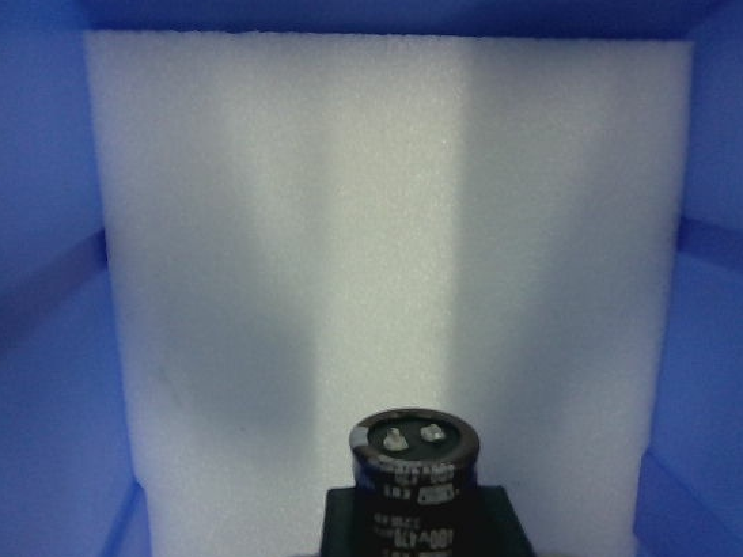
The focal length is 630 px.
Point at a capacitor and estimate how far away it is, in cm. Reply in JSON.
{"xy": [414, 455], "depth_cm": 14.0}
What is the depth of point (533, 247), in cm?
21.1
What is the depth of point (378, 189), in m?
0.200
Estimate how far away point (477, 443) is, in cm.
14.7
